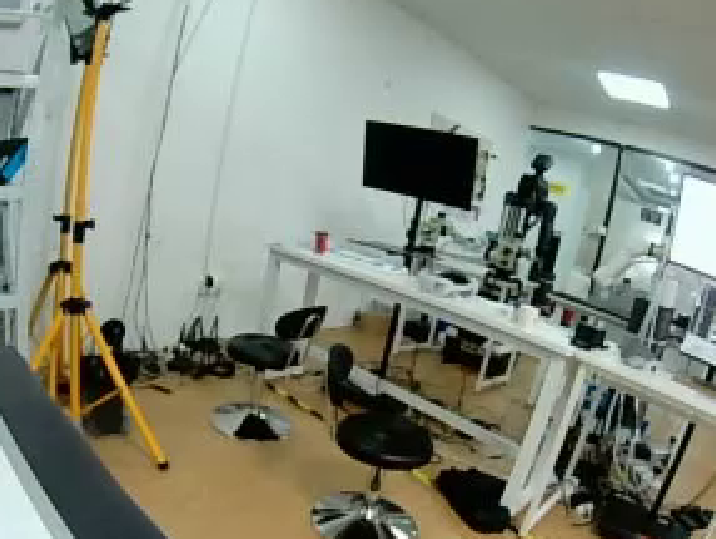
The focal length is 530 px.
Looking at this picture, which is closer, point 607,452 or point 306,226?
point 607,452

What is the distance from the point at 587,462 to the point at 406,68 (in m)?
3.113

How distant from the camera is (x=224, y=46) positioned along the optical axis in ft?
9.083

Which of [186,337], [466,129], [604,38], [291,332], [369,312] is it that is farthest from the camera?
[466,129]

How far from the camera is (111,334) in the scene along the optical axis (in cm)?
202.6

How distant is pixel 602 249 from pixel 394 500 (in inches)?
173.09

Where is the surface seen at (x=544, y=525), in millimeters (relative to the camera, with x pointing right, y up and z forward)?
(767, -986, 1838)

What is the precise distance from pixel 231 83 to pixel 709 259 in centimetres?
254.2

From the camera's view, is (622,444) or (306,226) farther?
(306,226)

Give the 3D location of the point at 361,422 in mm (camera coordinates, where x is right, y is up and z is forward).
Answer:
(14, -487, 1642)

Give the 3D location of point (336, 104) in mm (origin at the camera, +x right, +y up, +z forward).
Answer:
(-135, 1148, 3523)

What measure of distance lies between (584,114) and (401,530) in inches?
202.05

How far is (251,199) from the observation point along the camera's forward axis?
3.148m

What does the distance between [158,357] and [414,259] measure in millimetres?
1554

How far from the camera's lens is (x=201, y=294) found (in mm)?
2995

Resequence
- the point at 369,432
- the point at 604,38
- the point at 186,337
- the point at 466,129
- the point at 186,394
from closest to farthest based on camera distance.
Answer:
the point at 369,432 → the point at 186,394 → the point at 186,337 → the point at 604,38 → the point at 466,129

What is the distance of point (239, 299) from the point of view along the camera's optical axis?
3.212 meters

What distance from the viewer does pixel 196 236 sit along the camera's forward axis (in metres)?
2.893

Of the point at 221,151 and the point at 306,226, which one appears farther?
the point at 306,226

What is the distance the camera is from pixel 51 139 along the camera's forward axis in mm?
2129

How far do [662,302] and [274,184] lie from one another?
7.620 feet

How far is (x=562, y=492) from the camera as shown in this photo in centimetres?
203.5

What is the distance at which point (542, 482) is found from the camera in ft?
6.151
